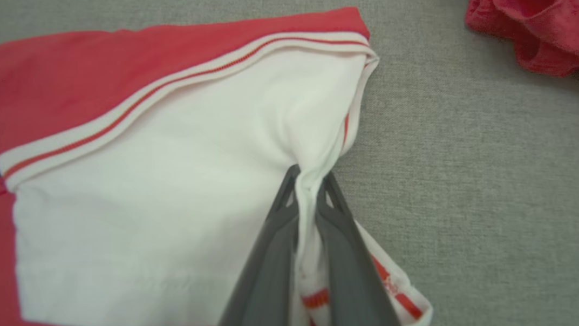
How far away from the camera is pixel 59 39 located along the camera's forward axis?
0.15 m

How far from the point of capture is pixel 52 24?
0.540ft

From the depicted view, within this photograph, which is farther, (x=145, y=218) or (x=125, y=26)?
(x=125, y=26)

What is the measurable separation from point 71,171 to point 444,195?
0.560 ft

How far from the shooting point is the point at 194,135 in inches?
4.94

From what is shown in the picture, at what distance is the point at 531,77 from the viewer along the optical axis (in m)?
0.14

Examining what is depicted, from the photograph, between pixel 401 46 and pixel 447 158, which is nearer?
pixel 447 158

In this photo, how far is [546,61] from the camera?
4.90 inches

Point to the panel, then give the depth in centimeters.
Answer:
[142,184], 11.9 centimeters

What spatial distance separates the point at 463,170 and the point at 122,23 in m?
0.21

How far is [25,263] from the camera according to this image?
111 mm

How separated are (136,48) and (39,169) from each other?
0.253 ft

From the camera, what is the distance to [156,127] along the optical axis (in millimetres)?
128

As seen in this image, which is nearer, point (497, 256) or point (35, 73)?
point (497, 256)

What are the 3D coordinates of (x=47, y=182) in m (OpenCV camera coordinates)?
(-0.110, 0.009, 0.121)

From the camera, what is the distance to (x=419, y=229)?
0.12m

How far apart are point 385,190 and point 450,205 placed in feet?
0.10

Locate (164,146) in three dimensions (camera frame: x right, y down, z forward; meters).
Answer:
(-0.058, -0.008, 0.125)
